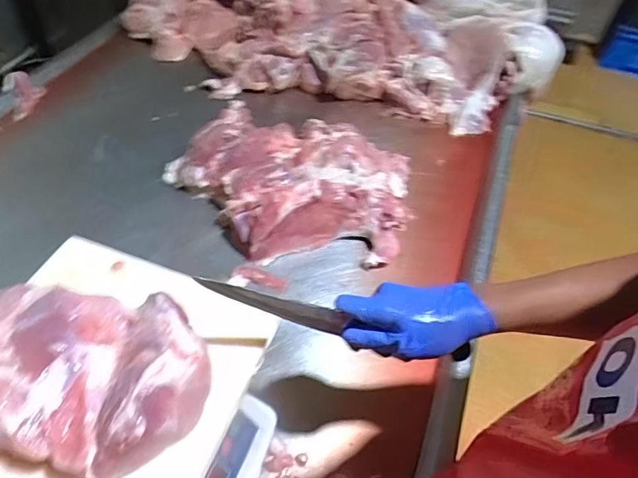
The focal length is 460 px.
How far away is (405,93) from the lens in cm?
115.7

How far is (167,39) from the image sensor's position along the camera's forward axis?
47.92 inches

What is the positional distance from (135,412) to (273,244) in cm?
46.8

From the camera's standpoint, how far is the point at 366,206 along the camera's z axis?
0.835 meters

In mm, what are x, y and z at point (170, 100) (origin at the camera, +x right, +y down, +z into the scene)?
(-358, -333, 1080)

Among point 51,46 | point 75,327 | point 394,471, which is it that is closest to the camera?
point 75,327

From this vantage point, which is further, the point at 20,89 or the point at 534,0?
the point at 534,0

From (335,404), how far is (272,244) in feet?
0.948

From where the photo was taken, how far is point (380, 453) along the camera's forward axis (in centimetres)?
62.5

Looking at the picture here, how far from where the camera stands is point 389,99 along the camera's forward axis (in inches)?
45.59

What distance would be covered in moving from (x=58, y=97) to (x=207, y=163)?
504 mm

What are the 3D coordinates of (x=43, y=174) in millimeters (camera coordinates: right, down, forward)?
(-600, -142, 955)

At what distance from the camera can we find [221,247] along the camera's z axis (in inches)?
32.11

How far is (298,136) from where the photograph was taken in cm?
94.9

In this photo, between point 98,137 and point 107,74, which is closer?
point 98,137

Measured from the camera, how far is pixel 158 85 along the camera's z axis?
1109 mm

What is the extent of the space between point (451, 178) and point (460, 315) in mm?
609

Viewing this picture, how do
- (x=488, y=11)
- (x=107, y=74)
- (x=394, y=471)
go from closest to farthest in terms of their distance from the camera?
1. (x=394, y=471)
2. (x=107, y=74)
3. (x=488, y=11)

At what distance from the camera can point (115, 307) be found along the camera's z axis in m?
0.475

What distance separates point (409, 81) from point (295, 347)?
0.768 meters

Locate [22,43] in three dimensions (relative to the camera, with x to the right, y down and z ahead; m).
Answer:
(-1.221, -0.808, 1.796)

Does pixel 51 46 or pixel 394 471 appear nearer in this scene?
pixel 394 471

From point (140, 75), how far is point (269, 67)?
0.329 m
